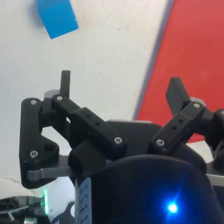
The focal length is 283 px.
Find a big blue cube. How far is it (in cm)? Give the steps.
Pixel: (57, 17)
Opposite edges: (41, 20), (72, 9)
Size in the image = √((72 − 41)² + (20 − 9)²) = 33 px
Actual size ≈ 5.0 cm
Depth = focal length × actual size ÷ size in the image = 283 × 5.0 ÷ 33 = 42.9 cm
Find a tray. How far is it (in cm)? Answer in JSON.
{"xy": [199, 56], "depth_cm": 56.5}
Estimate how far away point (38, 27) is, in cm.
48.9
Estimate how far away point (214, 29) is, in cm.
52.7
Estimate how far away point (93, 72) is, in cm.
56.6
